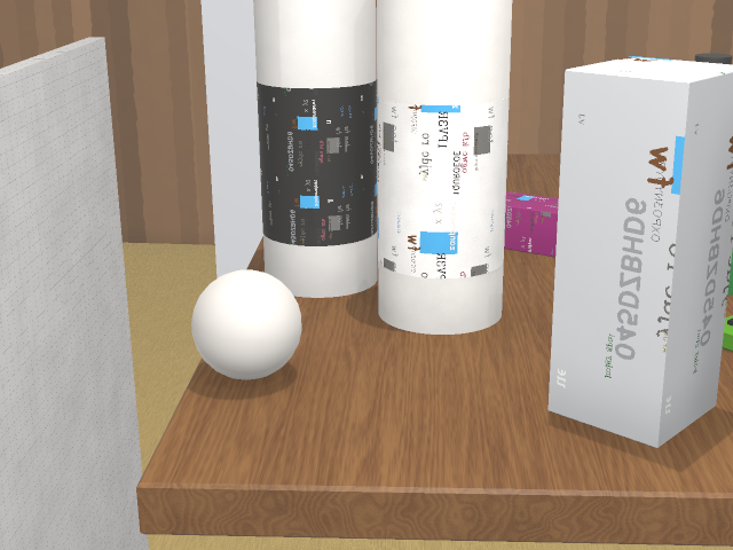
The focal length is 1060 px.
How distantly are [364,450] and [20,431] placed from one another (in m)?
0.547

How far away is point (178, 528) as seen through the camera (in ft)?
1.762

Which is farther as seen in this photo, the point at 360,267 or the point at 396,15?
the point at 360,267

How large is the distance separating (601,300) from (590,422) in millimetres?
72

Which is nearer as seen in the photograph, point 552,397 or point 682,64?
point 682,64

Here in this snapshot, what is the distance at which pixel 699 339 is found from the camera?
57.0cm

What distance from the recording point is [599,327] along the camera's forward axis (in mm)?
566

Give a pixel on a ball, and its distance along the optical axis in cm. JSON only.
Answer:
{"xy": [246, 324], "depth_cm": 61.2}

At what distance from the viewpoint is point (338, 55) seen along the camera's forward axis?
0.735 meters

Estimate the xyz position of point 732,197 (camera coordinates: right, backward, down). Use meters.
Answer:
(0.194, -0.563, -0.041)

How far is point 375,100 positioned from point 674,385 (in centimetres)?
32.6

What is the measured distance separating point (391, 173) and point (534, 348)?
148 mm

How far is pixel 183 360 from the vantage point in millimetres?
2658

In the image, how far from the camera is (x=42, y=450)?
1.058 m

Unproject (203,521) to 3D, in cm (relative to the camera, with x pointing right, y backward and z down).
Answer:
(-8.2, -53.5, 12.5)

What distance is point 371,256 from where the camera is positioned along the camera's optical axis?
2.637 ft

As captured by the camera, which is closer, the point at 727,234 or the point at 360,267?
the point at 727,234

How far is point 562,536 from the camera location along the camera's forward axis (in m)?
0.527

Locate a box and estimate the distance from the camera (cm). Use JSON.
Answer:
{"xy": [643, 244], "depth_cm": 53.6}
